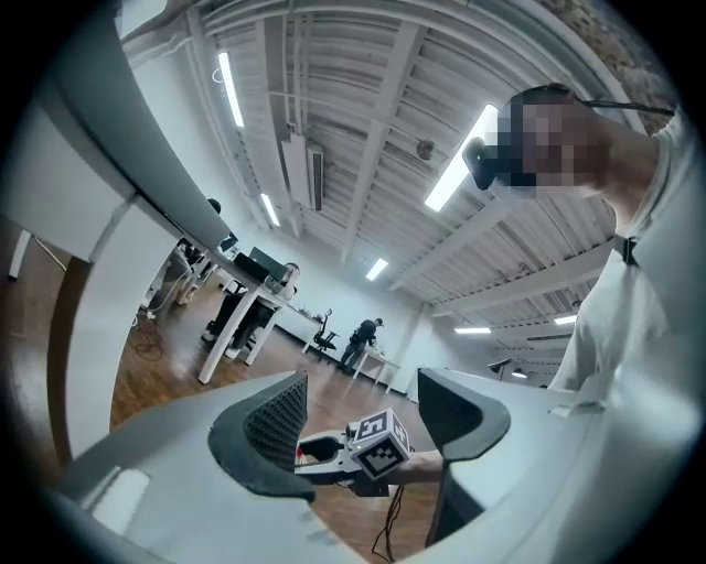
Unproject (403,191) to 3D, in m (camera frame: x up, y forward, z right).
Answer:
(1.421, 2.331, 0.696)

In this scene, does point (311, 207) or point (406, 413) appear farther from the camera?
point (311, 207)

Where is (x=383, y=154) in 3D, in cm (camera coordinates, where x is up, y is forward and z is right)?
(177.8, 195.5, 35.0)

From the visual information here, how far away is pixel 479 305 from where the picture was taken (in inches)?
125.28

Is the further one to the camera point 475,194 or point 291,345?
point 291,345

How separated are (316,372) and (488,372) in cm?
587.3

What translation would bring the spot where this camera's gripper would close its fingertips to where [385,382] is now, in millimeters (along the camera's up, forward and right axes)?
(-2724, 4075, 755)

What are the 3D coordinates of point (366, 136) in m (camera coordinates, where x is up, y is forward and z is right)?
(1.958, 1.784, 0.117)

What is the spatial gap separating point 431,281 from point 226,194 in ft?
18.729

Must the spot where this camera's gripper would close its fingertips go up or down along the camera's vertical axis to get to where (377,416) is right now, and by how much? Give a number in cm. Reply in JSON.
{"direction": "down", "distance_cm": 16.8}

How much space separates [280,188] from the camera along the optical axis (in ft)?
10.856

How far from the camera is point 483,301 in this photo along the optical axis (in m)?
3.060

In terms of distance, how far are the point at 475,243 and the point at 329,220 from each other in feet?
10.624

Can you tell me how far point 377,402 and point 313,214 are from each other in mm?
4431

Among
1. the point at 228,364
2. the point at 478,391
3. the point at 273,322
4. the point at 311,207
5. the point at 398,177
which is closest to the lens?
the point at 478,391

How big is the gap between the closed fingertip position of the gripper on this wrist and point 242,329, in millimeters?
1719

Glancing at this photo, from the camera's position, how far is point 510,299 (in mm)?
2457

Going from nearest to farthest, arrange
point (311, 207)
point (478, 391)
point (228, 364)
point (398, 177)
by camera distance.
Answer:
point (478, 391), point (228, 364), point (398, 177), point (311, 207)

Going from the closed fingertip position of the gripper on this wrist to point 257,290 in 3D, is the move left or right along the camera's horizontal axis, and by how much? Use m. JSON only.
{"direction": "left", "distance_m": 0.610}

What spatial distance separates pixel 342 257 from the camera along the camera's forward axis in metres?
4.741

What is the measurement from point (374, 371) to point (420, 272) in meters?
2.917

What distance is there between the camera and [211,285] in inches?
141.62

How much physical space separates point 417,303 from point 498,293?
8.075 ft

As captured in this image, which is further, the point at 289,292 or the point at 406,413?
the point at 406,413

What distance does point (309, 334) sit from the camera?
4.351 m

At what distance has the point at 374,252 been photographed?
14.040ft

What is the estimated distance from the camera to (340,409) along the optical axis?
1678mm
